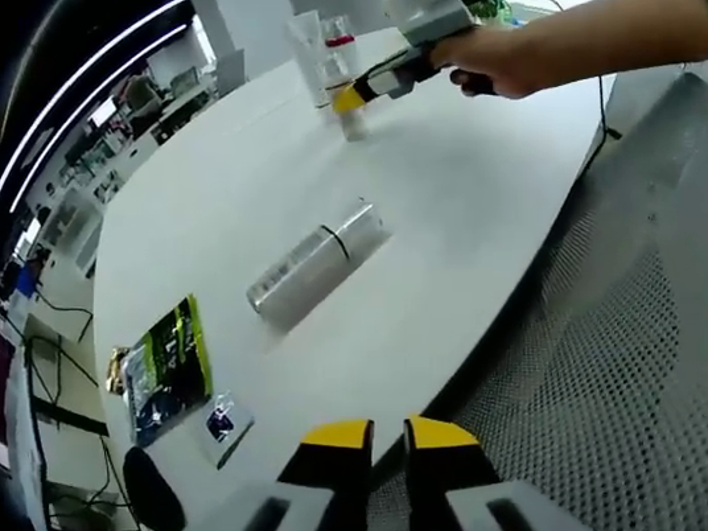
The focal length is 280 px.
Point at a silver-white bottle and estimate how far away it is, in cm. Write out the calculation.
Location: (313, 262)
Endpoints: (299, 241), (339, 284)
Apparent span = sqrt((339 - 299)^2 + (284 - 241)^2) = 59 px
True span: about 4.6 cm
Distance from the camera = focal length * true span / apparent span = 280 * 4.6 / 59 = 21.8 cm
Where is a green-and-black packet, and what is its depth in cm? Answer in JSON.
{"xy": [169, 367], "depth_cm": 19.8}
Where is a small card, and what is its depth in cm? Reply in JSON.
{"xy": [223, 424], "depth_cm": 17.1}
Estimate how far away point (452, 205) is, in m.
0.24
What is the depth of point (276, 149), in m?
0.35
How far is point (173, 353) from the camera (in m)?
0.20
